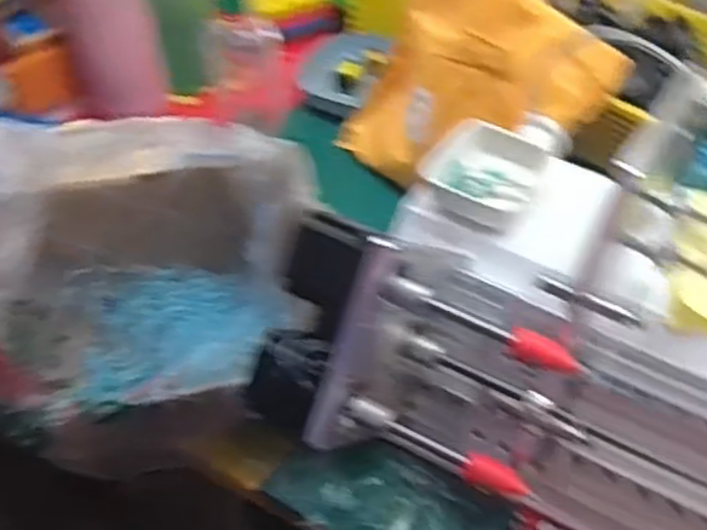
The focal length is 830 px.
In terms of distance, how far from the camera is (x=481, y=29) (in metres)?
0.765

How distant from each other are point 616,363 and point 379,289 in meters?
0.169

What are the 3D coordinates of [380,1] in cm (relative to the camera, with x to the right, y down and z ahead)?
(4.0, -30.0, 103.9)

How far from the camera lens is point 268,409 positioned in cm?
55.8

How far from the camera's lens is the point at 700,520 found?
516mm

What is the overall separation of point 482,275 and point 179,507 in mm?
924

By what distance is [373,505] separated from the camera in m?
0.613

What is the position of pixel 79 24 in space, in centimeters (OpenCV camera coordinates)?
(-26.6, -23.2, 94.1)

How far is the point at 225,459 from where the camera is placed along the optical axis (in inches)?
25.19

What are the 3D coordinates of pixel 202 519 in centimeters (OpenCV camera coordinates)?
(-23.7, 41.4, 134.9)

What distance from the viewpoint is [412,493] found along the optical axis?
2.031 feet

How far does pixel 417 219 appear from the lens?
2.147 ft

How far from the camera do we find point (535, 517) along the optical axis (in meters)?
0.584

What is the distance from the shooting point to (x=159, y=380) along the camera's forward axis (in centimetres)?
66.9
